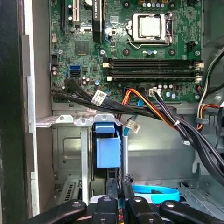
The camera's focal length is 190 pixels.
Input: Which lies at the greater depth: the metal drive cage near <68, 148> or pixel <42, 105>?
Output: The metal drive cage near <68, 148>.
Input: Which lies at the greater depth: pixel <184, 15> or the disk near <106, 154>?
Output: Pixel <184, 15>.
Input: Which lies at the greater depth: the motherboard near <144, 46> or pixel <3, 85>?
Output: The motherboard near <144, 46>.
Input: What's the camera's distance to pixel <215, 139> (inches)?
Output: 10.1 in.
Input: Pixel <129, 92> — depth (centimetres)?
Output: 26.7 cm.
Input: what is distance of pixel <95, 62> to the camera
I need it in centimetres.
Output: 29.5 cm.
